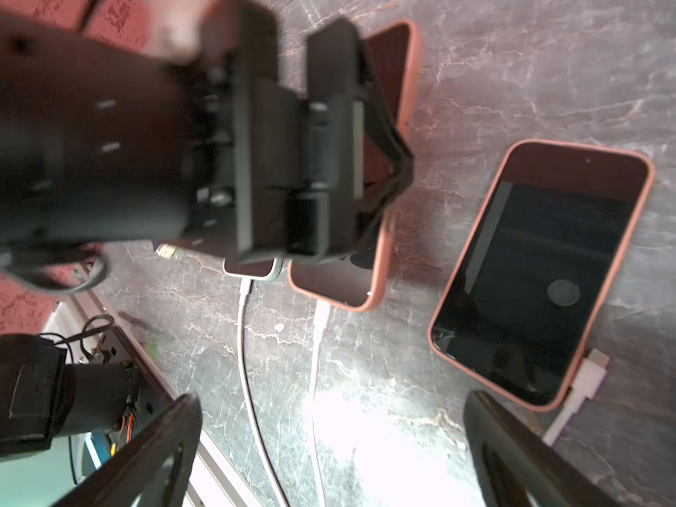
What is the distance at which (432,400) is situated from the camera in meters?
0.189

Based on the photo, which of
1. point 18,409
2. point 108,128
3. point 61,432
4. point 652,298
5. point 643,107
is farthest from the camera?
point 61,432

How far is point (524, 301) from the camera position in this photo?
0.580 feet

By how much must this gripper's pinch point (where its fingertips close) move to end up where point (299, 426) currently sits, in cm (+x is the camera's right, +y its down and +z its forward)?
(-2.8, 7.7, 12.8)

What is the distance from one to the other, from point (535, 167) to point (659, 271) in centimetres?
8.3

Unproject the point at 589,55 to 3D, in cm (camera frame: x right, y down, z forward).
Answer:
(17.9, -13.2, 20.7)

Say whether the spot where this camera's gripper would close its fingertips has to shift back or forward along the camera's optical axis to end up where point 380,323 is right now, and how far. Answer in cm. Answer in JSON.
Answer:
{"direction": "forward", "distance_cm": 12.2}

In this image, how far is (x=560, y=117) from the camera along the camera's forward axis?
0.669ft

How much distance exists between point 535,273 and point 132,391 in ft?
1.272

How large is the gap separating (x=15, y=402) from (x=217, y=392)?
15.1cm

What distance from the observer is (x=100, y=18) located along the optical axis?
1.435ft

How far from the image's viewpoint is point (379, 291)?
156 mm

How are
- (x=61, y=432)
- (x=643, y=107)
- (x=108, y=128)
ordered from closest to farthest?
(x=108, y=128), (x=643, y=107), (x=61, y=432)

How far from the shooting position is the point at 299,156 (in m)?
0.090

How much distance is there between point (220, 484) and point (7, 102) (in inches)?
11.05

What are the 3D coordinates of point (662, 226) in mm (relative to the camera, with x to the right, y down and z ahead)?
(180, -14, 164)

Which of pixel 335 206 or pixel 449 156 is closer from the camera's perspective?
pixel 335 206

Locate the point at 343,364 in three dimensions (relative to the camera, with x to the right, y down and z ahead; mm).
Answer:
(4, 80, 222)

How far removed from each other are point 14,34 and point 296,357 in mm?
225

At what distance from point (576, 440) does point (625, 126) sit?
0.179 meters

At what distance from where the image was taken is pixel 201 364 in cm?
29.0

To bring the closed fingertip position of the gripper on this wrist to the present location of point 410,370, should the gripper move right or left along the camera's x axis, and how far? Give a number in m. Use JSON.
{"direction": "right", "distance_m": 0.053}

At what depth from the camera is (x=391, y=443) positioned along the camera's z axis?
0.631 ft

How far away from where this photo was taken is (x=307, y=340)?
0.242 metres

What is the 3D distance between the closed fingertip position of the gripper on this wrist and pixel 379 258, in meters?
0.077

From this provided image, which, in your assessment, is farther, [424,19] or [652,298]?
[424,19]

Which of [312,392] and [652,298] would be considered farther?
[312,392]
